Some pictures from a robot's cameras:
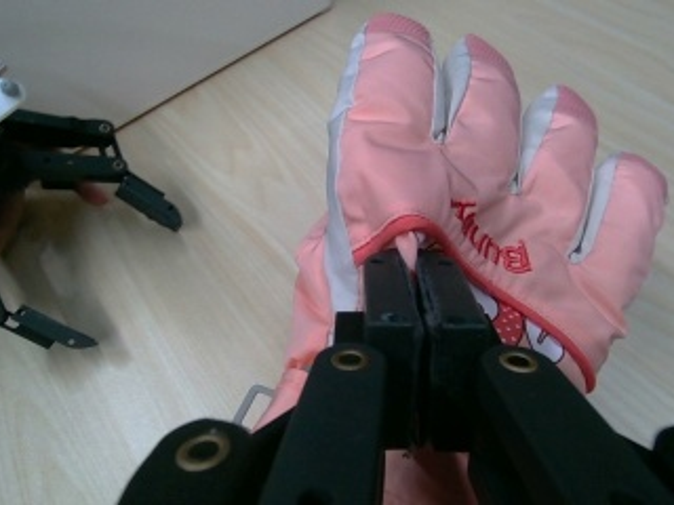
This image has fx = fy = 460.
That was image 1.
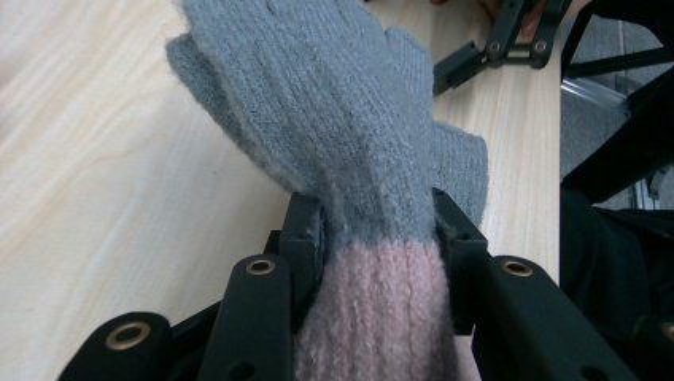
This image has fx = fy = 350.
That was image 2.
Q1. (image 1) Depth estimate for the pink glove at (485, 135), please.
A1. The camera sees the pink glove at (485, 135) at a depth of 5.1 inches.

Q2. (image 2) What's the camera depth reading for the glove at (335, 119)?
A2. The camera sees the glove at (335, 119) at a depth of 3.5 inches.

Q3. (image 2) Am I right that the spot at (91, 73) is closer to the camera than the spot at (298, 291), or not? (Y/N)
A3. N.

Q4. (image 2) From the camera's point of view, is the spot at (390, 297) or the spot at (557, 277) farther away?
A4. For the spot at (557, 277) versus the spot at (390, 297), the deeper object is the spot at (557, 277).

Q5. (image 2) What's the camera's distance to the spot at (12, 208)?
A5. The depth of the spot at (12, 208) is 5.9 inches.

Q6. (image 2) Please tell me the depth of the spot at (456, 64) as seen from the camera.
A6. The spot at (456, 64) sits 7.6 inches from the camera.

